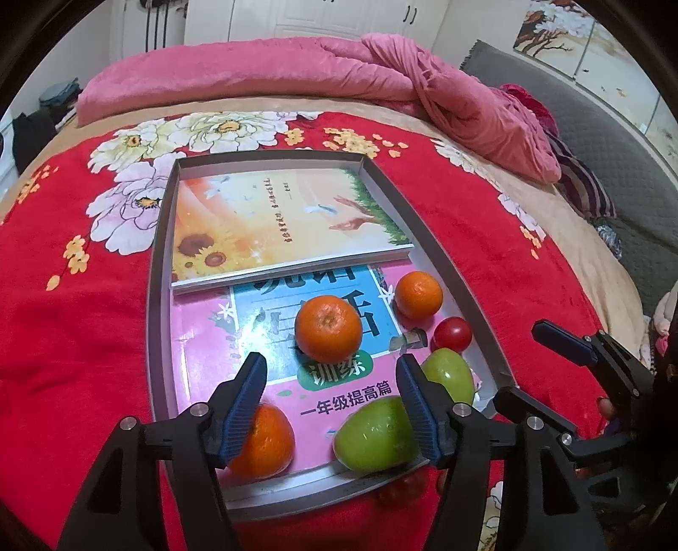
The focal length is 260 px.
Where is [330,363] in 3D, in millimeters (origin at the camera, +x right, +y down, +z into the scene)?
(-2, 45, 154)

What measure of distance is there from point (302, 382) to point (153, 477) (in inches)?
4.32

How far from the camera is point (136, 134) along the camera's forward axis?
0.251 metres

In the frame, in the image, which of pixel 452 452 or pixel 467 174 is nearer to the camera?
pixel 452 452

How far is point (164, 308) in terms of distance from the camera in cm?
15.0

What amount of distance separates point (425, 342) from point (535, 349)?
0.144 metres

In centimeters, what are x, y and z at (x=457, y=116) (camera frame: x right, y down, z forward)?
(30.9, -43.2, 49.1)

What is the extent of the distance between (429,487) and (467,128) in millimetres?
695

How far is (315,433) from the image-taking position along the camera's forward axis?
13.7 centimetres

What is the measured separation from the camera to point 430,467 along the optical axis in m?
0.139

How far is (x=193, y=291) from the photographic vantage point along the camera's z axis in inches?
6.59

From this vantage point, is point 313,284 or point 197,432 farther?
point 313,284

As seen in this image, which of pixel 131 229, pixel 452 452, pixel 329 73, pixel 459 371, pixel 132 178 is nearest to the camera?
pixel 452 452

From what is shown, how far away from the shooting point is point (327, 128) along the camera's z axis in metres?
0.361

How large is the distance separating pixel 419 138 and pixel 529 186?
0.411 meters

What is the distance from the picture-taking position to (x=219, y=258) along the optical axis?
0.588 feet

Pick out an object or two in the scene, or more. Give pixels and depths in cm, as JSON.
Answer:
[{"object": "pink workbook", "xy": [203, 331], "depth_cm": 15.7}, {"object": "shallow grey tray", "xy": [158, 271], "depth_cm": 15.1}]

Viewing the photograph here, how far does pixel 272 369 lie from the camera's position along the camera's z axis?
0.154 m
